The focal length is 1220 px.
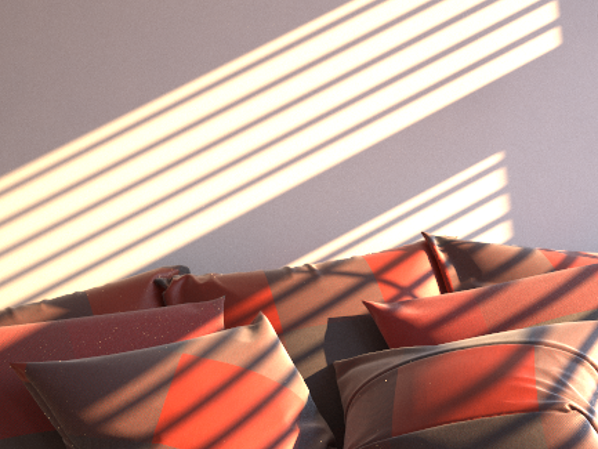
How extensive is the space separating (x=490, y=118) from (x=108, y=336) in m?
1.24

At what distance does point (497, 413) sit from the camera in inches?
86.0

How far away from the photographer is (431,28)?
3.25 m

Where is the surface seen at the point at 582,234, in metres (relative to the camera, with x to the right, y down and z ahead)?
(0.77, 0.03, 3.30)

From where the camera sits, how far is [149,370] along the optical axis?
2420mm

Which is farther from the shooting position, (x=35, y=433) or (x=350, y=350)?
(x=350, y=350)

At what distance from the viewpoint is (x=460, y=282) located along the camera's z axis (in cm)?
297

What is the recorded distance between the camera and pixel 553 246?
329 centimetres

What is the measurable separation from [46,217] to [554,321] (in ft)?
4.26

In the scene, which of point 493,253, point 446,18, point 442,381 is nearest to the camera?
point 442,381

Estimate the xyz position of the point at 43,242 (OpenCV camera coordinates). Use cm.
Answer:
(-64, 5, 310)

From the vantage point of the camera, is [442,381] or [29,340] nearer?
[442,381]

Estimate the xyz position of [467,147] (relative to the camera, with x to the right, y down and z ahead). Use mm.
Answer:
(450, -205, 3258)

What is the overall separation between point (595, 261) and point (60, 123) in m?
1.38

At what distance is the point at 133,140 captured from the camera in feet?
10.3

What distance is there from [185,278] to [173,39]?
2.10ft

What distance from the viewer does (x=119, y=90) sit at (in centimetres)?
314

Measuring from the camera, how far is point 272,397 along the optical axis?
8.08 ft

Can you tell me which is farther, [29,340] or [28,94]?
[28,94]

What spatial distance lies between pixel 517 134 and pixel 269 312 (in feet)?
2.99

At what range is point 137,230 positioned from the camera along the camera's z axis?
3133 millimetres

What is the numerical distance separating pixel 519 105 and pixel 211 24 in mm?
844

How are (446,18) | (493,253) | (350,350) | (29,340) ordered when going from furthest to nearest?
(446,18) → (493,253) → (350,350) → (29,340)
